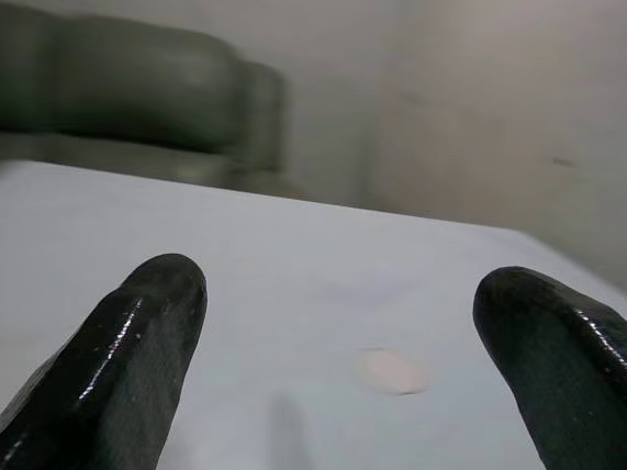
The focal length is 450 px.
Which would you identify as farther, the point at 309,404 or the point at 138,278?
the point at 309,404

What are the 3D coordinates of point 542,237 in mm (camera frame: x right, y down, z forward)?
(434, 6, 837)

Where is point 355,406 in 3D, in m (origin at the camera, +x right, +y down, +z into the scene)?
(0.026, 0.109, 0.279)

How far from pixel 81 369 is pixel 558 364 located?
0.243 feet

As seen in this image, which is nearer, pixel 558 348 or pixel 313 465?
pixel 558 348

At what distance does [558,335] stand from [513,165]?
3.009ft

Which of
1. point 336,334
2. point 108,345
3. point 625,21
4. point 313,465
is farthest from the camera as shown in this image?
point 625,21

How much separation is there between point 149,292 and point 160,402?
0.02 m

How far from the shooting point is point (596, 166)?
0.79 m

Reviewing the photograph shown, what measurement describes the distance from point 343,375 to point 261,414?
0.231 ft

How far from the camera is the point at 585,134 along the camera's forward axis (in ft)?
2.63

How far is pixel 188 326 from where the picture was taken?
0.290 feet

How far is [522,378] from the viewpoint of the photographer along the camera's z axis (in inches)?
3.33

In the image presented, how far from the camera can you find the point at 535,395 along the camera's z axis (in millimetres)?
80

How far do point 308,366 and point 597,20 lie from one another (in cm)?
86.0

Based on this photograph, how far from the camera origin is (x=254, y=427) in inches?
9.72

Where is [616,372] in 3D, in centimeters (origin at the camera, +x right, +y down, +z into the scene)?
(4.3, 2.0, 6.2)

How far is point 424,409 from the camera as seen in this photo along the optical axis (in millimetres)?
288

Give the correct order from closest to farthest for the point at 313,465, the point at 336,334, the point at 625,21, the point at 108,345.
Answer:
the point at 108,345 < the point at 313,465 < the point at 336,334 < the point at 625,21

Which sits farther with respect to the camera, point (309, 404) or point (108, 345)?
point (309, 404)

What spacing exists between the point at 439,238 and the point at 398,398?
502 millimetres

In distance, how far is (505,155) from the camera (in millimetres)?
920

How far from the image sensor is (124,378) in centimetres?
6.1
